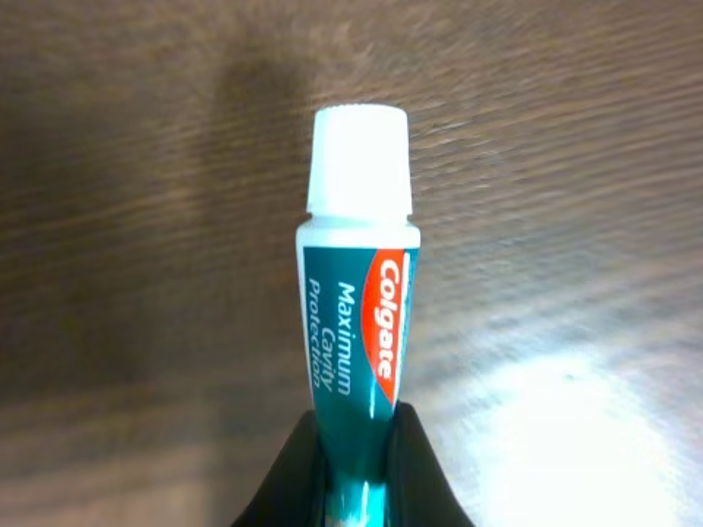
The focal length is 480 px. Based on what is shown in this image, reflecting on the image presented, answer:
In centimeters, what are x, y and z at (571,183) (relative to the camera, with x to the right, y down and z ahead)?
(5.5, -2.0, 12.0)

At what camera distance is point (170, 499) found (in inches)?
4.56

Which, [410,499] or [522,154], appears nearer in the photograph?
[410,499]

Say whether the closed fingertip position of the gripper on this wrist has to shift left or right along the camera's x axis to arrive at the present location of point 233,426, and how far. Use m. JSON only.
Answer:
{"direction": "left", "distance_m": 0.026}

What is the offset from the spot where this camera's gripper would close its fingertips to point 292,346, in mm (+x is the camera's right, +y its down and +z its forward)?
(-11, -14, 20)

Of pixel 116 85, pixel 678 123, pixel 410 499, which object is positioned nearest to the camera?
pixel 410 499

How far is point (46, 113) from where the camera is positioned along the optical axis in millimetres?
101

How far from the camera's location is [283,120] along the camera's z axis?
108mm

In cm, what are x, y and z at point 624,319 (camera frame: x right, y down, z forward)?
(7.2, 1.5, 12.7)

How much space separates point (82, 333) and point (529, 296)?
0.109m

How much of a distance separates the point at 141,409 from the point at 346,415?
6.3cm

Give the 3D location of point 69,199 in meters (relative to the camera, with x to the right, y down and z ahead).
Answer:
(-0.063, -0.014, 0.103)

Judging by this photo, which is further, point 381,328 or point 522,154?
point 522,154

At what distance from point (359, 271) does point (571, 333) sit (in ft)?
0.266

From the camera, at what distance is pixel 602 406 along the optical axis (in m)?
0.130

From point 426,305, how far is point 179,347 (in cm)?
6.1

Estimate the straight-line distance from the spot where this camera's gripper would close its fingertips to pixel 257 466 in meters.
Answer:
0.035

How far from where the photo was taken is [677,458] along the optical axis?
0.135 m

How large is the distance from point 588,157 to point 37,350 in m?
0.140

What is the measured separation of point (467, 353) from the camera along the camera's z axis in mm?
122

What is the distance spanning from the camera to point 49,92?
0.100 m

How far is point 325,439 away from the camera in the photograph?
0.077 meters

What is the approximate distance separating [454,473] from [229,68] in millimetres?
115

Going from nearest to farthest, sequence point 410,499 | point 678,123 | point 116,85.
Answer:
1. point 410,499
2. point 116,85
3. point 678,123

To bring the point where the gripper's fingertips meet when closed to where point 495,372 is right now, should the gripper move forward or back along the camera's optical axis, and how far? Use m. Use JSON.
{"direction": "forward", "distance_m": 0.029}

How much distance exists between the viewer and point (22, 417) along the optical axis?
10.8 cm

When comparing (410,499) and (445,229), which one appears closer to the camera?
(410,499)
